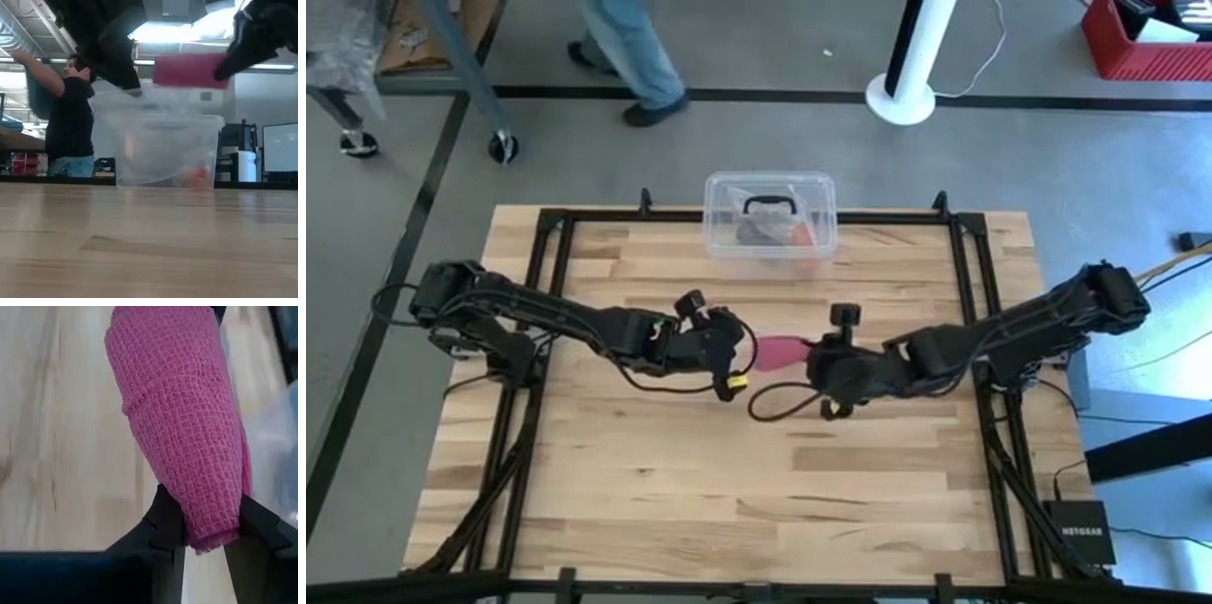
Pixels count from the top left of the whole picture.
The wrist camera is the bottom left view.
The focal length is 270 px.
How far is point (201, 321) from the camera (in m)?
0.111
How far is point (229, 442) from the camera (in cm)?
9.3
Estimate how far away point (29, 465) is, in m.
0.236
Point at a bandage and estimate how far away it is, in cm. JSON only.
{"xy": [179, 414], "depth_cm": 9.3}
